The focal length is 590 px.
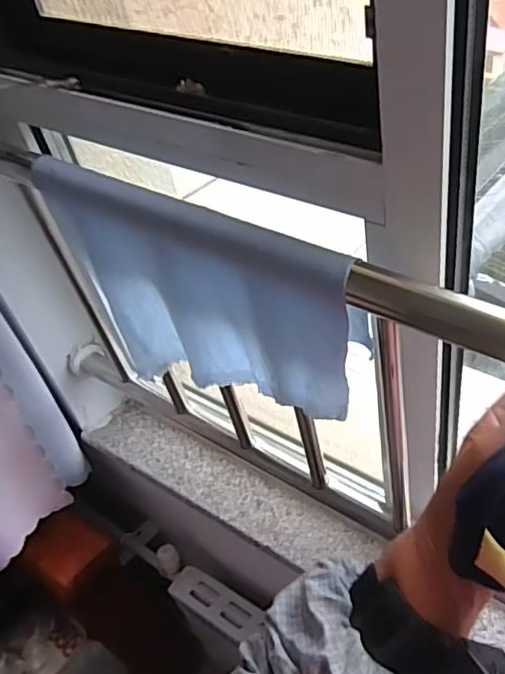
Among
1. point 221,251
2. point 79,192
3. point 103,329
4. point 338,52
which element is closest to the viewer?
point 338,52

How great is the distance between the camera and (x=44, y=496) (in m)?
0.975

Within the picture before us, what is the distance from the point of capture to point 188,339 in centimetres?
68.1

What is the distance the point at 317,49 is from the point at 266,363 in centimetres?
28.9

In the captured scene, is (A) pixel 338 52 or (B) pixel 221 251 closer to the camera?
(A) pixel 338 52

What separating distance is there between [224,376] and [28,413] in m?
0.374

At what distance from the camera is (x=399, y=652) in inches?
11.67

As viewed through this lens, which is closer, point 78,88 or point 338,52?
point 338,52

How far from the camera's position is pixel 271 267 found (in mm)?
518

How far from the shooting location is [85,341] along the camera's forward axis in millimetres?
1004

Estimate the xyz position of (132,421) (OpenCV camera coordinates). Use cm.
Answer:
(-19.1, 15.0, 106.5)

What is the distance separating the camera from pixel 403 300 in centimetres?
44.8

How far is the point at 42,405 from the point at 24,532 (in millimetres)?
196

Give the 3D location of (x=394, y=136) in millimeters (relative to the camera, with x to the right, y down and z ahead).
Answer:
(106, -144, 425)

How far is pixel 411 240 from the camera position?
18.32 inches

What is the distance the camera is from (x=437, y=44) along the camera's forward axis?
362mm

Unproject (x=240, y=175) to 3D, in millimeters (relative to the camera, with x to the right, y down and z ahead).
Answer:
(-3, -144, 563)

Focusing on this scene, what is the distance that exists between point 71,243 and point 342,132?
396mm

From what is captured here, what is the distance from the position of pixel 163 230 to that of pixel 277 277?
0.131m

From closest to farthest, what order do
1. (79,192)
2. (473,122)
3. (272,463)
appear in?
(473,122) → (79,192) → (272,463)

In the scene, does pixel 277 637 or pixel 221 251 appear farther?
pixel 221 251

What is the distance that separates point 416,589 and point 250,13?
0.482 meters

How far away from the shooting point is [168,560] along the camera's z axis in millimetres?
1064
